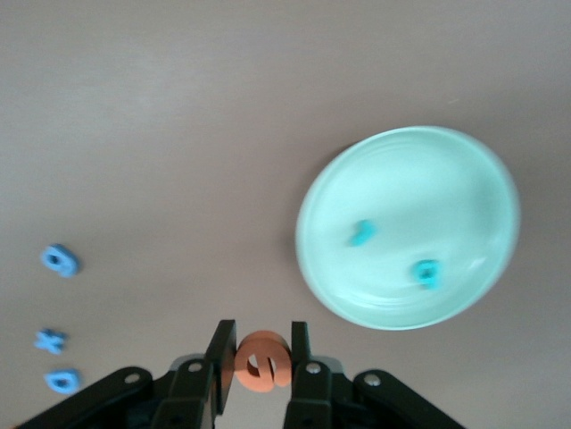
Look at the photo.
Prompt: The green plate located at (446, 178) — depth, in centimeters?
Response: About 32.1 cm.

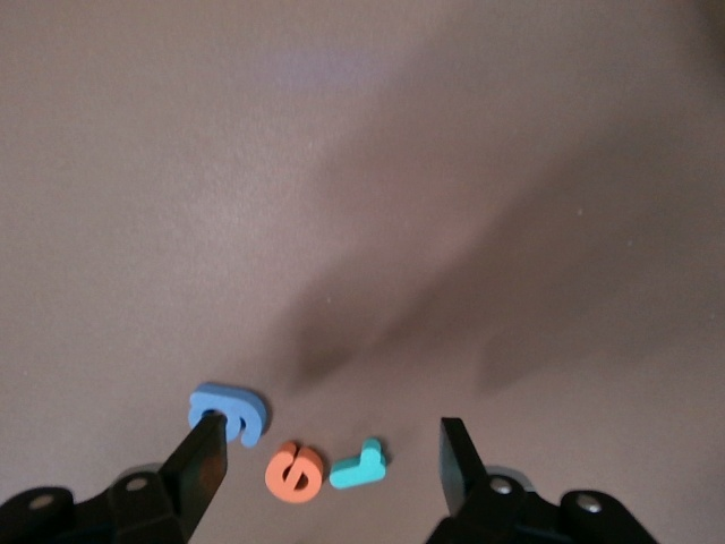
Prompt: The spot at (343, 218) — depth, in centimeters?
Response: About 17.3 cm.

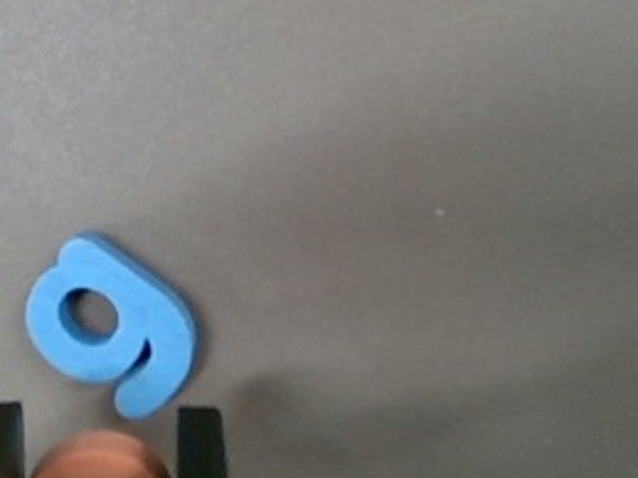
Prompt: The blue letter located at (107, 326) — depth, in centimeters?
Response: About 18.5 cm.

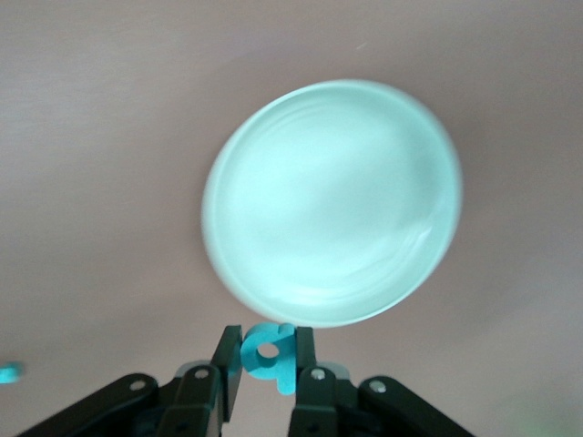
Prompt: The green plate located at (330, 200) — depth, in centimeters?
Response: About 29.0 cm.

